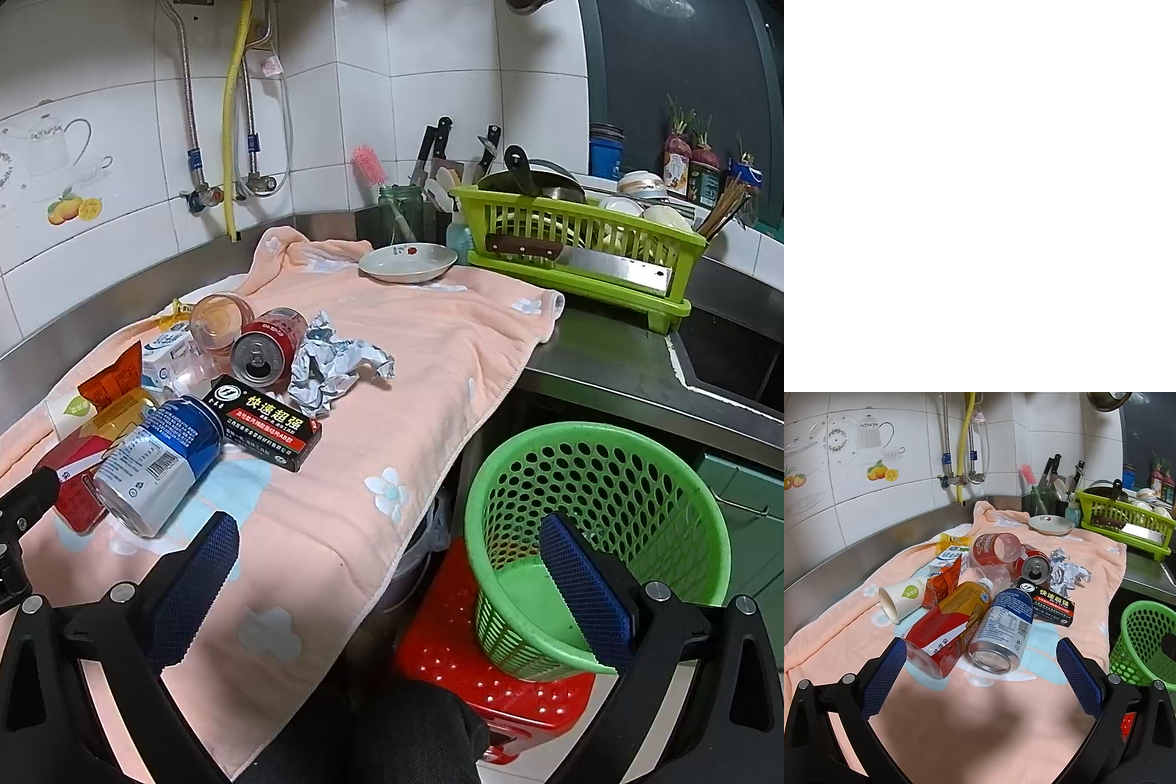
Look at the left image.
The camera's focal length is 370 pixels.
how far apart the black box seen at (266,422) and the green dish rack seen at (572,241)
approximately 50.1 cm
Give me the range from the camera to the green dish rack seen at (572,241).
approximately 48.8 cm
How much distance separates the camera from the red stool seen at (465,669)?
approximately 37.0 cm
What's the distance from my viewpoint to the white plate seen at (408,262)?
approximately 70.0 cm
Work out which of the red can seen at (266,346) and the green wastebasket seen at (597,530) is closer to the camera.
the red can
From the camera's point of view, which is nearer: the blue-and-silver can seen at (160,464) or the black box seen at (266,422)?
the blue-and-silver can
